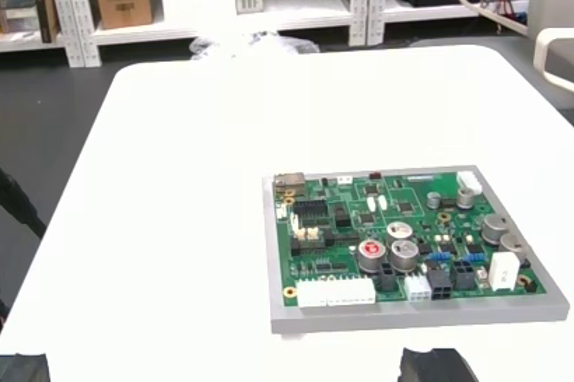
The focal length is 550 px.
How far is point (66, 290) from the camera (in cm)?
58.8
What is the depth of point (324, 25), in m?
2.72
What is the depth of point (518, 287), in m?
0.37
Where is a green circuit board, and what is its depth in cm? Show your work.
Location: (319, 227)
Edge pixels: (278, 241), (515, 232)
Size in pixels = sqrt((515 - 278)**2 + (241 - 232)**2) = 237 px
True size ~ 17.4 cm
Depth = focal length * true size / size in pixels = 550 * 17.4 / 237 = 40.4 cm
